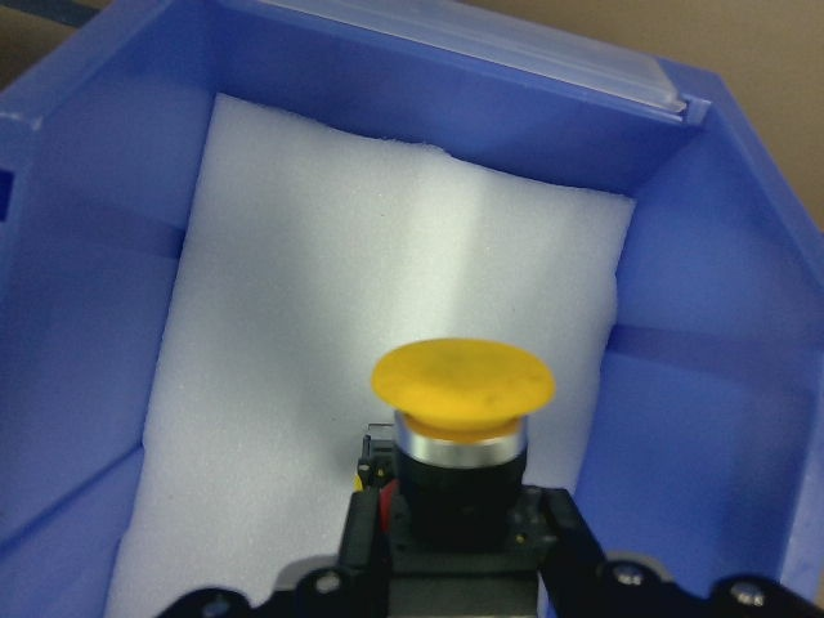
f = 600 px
The Euclidean distance from the gripper fingertips to the yellow-capped button at (456,385) is 0.046 m.
Straight-line range from the fingertips to the blue plastic bin at (702,475): 0.076 m.
